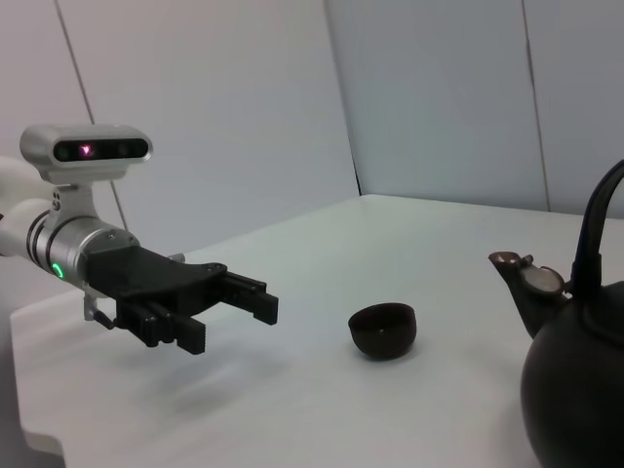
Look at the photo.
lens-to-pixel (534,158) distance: 28.5 inches
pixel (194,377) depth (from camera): 18.9 inches
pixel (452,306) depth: 20.2 inches
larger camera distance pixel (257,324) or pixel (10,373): pixel (10,373)
